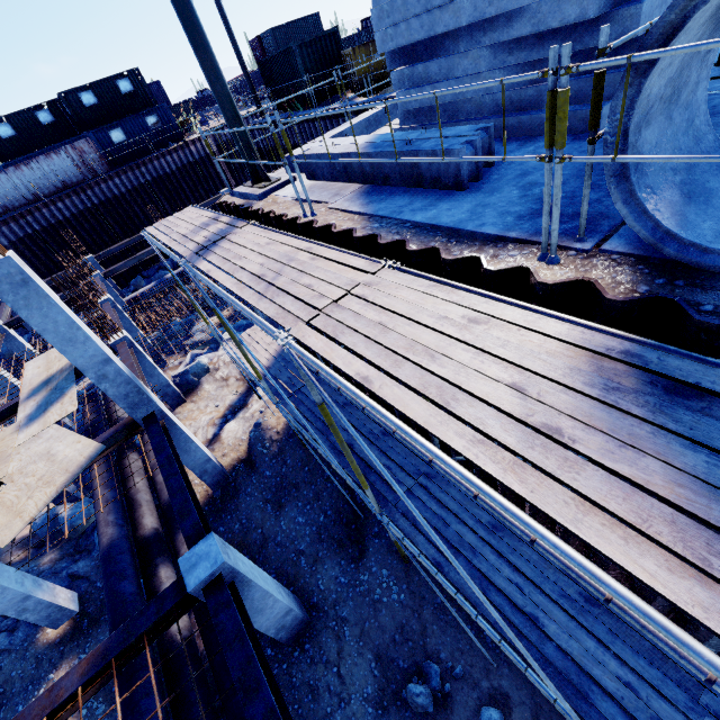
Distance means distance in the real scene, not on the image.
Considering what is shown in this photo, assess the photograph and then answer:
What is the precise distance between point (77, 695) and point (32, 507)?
418 centimetres

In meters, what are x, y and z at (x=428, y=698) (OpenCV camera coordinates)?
(1.14, 5.64, 6.01)

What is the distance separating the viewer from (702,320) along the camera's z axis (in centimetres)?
213

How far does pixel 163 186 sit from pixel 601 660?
33921 millimetres

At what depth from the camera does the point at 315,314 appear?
3680 millimetres

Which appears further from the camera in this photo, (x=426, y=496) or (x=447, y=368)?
(x=426, y=496)

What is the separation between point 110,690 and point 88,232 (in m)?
27.9

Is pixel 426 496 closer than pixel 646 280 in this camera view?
No

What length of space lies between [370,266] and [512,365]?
2.19 m

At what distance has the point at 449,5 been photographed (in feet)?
17.1

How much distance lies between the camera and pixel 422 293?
347 cm

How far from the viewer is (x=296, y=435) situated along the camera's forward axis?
34.5ft

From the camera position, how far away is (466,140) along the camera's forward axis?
14.7 feet

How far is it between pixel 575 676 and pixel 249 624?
13.5 feet

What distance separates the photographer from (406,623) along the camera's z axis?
695 cm

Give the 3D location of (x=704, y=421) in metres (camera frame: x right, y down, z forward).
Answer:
(1.76, 0.31, 1.84)

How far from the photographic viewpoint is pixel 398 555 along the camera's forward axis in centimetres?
773

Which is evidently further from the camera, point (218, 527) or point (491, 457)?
point (218, 527)

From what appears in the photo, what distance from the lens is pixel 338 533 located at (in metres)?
8.90

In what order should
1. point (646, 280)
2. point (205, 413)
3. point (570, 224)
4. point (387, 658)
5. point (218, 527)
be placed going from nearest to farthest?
1. point (646, 280)
2. point (570, 224)
3. point (387, 658)
4. point (218, 527)
5. point (205, 413)

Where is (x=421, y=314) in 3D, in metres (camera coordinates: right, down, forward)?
(0.55, -0.41, 3.21)

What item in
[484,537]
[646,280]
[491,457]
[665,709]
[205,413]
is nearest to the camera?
[491,457]

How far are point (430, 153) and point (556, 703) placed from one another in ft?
21.7
